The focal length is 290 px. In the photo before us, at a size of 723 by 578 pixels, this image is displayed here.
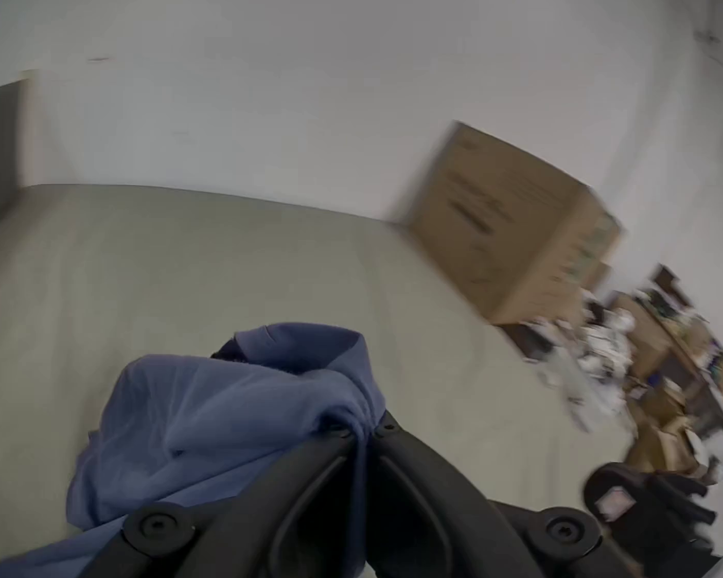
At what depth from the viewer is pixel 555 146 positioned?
1.23 metres

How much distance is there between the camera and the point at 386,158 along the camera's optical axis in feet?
3.27

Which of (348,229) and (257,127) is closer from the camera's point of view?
(257,127)

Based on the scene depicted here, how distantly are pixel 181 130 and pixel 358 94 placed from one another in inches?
22.00

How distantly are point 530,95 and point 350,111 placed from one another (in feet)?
2.78

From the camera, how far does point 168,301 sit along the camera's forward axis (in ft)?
1.49

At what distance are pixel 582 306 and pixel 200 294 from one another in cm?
169.0

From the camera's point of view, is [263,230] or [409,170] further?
[409,170]

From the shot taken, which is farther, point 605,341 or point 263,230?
point 605,341

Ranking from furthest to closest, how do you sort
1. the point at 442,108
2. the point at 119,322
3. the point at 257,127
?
the point at 442,108
the point at 257,127
the point at 119,322

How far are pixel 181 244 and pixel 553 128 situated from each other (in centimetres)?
166.3

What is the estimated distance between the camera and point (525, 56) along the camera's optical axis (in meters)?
0.82

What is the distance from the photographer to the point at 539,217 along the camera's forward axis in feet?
2.29

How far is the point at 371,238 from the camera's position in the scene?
990 millimetres

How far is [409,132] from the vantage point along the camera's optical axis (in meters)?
0.95

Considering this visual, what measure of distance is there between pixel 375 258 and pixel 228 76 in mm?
704

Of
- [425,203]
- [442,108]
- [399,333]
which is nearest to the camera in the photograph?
[399,333]

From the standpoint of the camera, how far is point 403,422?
45.2 cm

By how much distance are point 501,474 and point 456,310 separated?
49.0cm

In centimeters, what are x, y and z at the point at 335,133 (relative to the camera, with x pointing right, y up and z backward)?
(-8.5, 50.9, -86.8)

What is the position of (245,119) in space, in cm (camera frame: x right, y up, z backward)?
(-34.5, 50.2, -73.1)

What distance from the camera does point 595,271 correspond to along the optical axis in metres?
0.93

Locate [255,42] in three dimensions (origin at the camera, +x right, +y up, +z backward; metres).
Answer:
(-0.297, 0.683, -0.586)
